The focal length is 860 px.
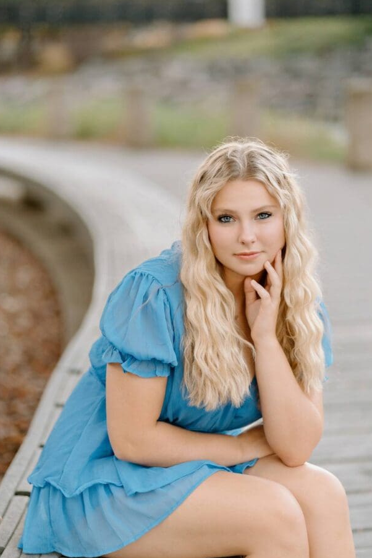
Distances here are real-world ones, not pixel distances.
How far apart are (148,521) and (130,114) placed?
14373mm

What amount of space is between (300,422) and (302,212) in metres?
0.58

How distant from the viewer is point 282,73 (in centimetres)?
2543

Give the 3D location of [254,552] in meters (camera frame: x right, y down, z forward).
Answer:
(0.18, 0.71, 2.23)

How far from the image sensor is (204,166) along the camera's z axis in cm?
237

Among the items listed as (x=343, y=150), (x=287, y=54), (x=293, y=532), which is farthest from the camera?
(x=287, y=54)

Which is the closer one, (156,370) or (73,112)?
(156,370)

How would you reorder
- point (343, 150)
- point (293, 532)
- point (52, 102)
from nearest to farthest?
point (293, 532), point (343, 150), point (52, 102)

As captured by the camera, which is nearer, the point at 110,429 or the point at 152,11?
the point at 110,429

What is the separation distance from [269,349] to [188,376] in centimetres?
24

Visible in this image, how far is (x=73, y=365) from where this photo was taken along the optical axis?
155 inches

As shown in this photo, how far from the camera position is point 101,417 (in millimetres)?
2493

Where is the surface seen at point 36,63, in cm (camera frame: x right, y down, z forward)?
(-593, -852, 3432)

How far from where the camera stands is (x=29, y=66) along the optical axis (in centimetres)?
3395

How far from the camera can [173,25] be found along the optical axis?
1364 inches

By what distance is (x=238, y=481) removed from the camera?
2276 mm

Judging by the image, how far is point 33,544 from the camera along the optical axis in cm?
235

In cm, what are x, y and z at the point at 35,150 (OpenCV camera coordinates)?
(-265, -225, 1524)

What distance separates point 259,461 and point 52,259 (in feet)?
21.8

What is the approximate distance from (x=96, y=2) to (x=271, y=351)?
3249cm

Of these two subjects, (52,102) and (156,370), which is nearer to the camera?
(156,370)

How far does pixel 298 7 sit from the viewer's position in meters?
31.8

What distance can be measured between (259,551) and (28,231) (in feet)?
26.7
